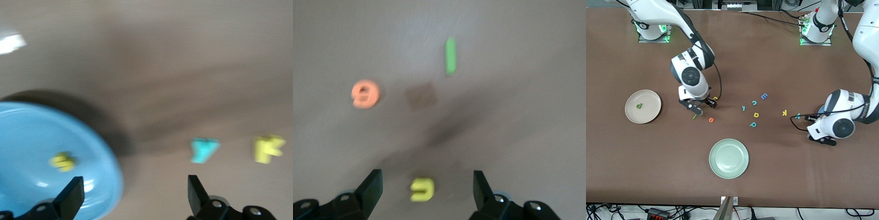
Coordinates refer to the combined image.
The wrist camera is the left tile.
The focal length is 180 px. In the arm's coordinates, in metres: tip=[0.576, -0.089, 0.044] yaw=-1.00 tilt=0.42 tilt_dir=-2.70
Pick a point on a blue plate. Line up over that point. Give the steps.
Blue plate: pixel (27, 137)
Spot straight below the gripper: (141, 144)
Offset right in the picture ≈ -0.131 m
Offset up in the picture ≈ 0.012 m
Picture right, in the arm's axes = (cos(yaw), sin(yaw)) = (cos(-1.00), sin(-1.00)) = (0.540, -0.841)
Picture up, in the arm's axes = (-sin(yaw), cos(yaw)) = (0.841, 0.540)
Move = offset right · picture right + offset up · picture up = -0.131 · (0.540, -0.841) + 0.012 · (0.841, 0.540) = (-0.061, 0.117) m
Target = tip + move = (0.576, -0.089) + (-0.061, 0.117) = (0.515, 0.028) m
Length of the move = √((-0.061)² + 0.117²) = 0.132 m
Lined up before moving (within 0.02 m)? 0.132 ≥ 0.02, so no
